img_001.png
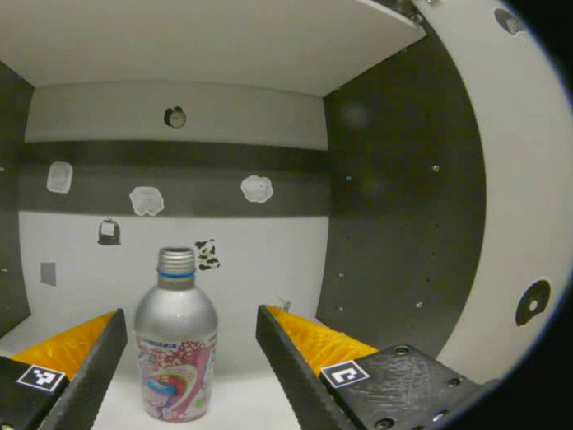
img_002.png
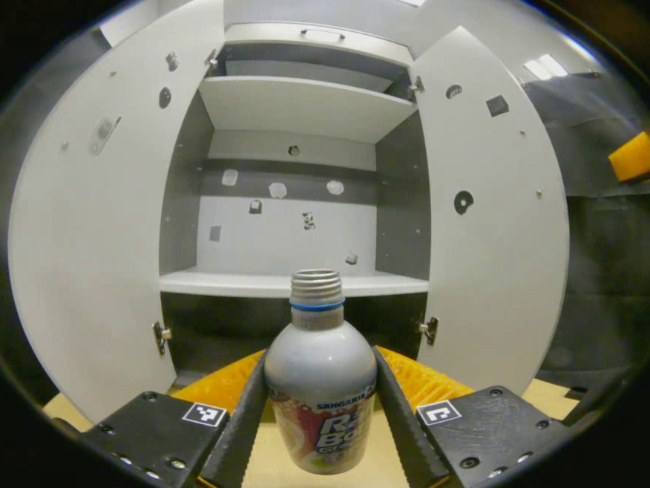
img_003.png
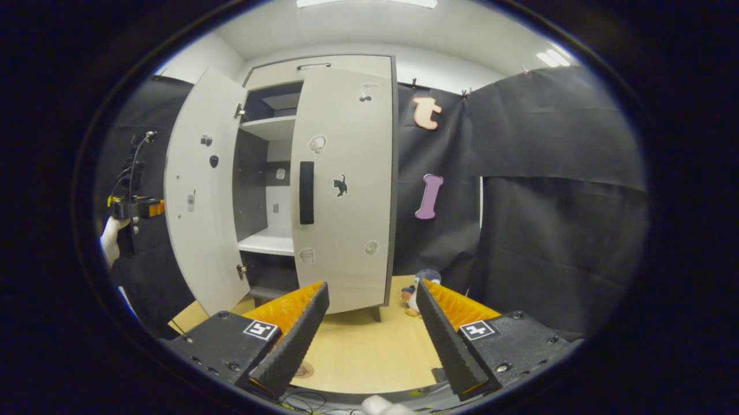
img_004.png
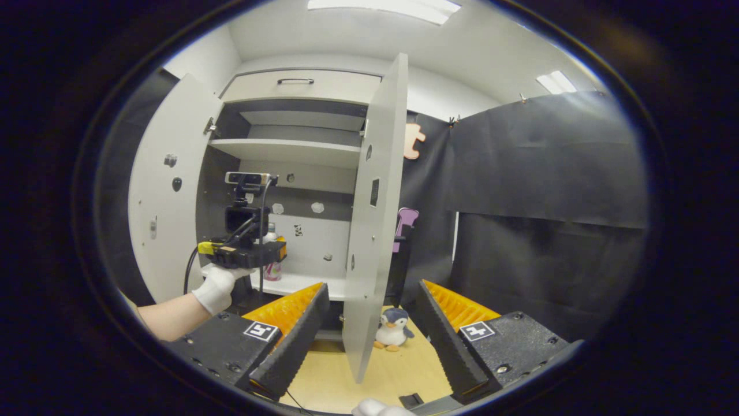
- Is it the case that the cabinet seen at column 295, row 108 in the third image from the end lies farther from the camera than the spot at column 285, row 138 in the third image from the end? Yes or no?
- no
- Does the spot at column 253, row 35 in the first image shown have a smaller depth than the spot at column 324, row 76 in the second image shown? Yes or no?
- yes
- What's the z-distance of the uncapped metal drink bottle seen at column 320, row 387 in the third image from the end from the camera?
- ~0.089 m
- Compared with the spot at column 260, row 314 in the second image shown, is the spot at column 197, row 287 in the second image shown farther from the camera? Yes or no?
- no
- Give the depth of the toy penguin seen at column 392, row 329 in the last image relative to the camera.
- ~0.550 m
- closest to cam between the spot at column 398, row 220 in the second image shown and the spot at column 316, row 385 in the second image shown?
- the spot at column 316, row 385 in the second image shown
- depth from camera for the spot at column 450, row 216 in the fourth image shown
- ~1.078 m
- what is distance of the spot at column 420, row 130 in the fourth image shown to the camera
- ~1.014 m
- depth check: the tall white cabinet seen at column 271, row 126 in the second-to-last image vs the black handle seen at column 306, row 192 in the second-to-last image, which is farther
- the tall white cabinet
